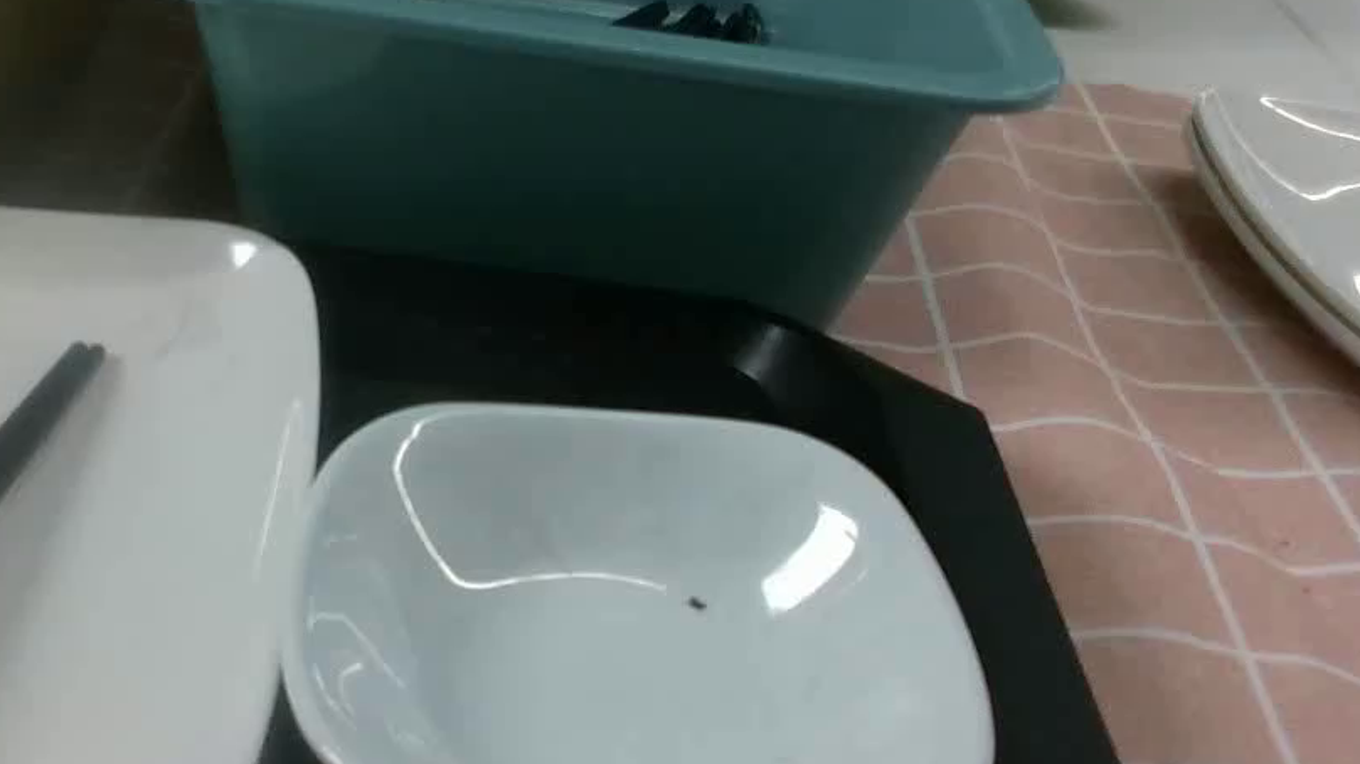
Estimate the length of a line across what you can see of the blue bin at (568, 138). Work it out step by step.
Actual span ≈ 19.4 cm
Opposite edges: (217, 98), (1049, 98)
Apparent span = 1049 - 217 = 832 px
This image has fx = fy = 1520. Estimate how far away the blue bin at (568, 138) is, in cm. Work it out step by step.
Depth = focal length · actual span / apparent span = 1520 · 19.4 / 832 = 35.4 cm
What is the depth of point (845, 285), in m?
0.396
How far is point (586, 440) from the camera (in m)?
0.320
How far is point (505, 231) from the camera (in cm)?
39.4
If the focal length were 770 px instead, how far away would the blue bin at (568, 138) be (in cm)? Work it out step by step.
Depth = focal length · actual span / apparent span = 770 · 19.4 / 832 = 18.0 cm
